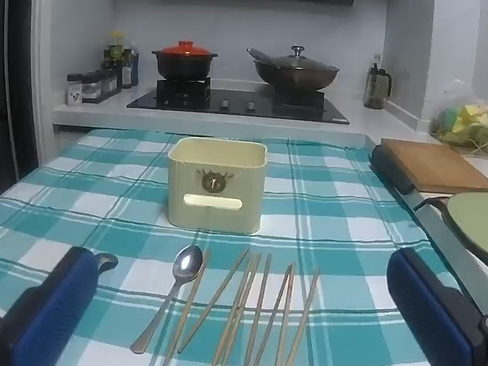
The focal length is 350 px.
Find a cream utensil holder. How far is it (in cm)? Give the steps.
Pixel: (216, 178)
Edges: (169, 180), (263, 189)
Size in pixels = sqrt((263 - 169)**2 + (189 - 180)**2) = 94 px
True size ~ 15.5 cm
Depth = focal length * true size / size in pixels = 350 * 15.5 / 94 = 57.7 cm
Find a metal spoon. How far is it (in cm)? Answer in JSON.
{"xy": [187, 261], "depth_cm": 47.4}
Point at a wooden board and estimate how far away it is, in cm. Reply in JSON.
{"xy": [435, 168], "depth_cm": 71.8}
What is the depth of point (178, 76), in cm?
127.1
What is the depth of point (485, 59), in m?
0.95
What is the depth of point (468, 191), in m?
0.62
